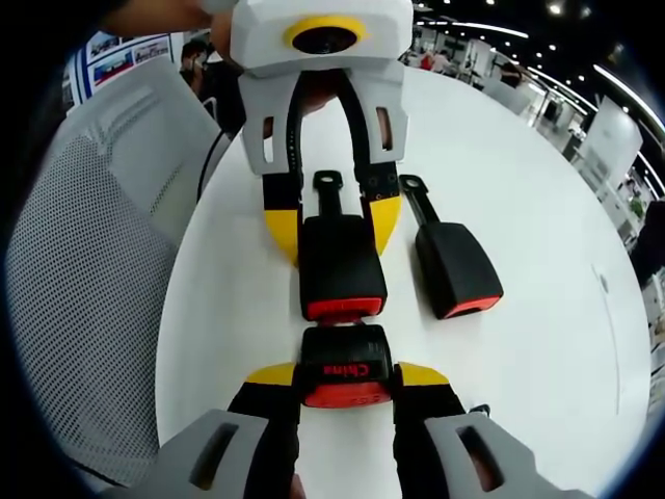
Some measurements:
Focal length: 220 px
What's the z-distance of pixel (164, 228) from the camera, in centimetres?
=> 17.8 cm
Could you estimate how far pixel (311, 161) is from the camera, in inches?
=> 9.4 in
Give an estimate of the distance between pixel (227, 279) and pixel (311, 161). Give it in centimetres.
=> 16.2 cm
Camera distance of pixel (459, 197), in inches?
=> 8.8 in
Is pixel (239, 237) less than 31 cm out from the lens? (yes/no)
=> yes
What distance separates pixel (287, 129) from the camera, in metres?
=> 0.107 m
